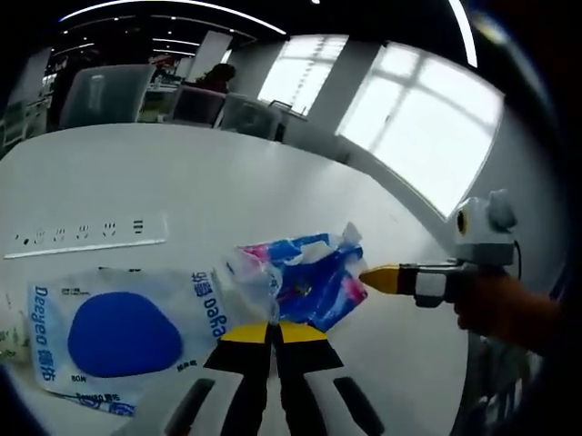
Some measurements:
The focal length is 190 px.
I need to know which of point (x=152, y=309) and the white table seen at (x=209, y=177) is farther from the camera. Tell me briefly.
Farther: the white table seen at (x=209, y=177)
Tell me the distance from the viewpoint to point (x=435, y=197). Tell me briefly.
Close to 1.54 m.
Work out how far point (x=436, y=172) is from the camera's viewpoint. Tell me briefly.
It's about 1.48 m away.
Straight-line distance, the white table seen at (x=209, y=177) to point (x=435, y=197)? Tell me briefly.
Roughly 2.13 m.
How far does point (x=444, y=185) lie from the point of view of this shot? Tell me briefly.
Depth: 1.43 m.
